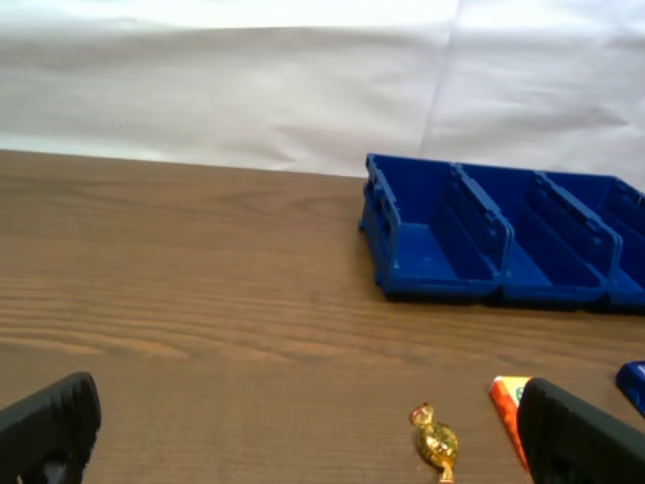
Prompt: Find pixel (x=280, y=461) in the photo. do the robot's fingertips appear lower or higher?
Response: Higher.

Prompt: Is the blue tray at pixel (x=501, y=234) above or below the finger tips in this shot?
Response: Above.

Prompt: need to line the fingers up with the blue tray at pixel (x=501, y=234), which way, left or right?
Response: Right.

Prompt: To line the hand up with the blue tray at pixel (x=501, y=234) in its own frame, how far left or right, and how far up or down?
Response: Right by 154 mm, then down by 84 mm.

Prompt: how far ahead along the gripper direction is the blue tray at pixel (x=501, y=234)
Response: 273 mm.

